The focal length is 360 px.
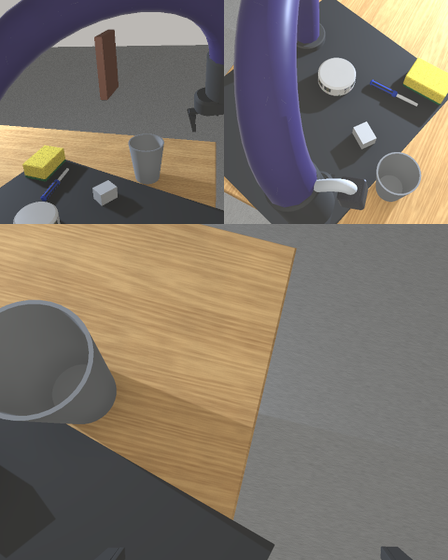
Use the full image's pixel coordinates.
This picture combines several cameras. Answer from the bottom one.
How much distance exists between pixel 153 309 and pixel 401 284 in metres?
0.966

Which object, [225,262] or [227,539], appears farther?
[225,262]

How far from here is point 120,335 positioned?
0.348 m

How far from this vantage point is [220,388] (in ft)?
1.101

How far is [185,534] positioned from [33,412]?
5.96 inches

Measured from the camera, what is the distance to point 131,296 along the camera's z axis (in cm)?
35.7

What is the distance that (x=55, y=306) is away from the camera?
9.82 inches

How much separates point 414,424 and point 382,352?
0.220 m

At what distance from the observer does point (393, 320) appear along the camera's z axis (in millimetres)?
1038

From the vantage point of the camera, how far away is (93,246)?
370mm

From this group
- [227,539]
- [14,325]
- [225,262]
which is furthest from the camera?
[225,262]

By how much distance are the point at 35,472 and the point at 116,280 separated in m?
0.189

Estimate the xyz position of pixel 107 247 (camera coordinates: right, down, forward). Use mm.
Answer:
(-114, -143, 370)

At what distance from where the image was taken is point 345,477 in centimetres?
93.2

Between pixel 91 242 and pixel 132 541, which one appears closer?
pixel 132 541

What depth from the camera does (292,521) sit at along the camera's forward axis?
35.71 inches

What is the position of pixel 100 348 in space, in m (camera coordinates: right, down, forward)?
(-0.113, -0.040, 0.345)
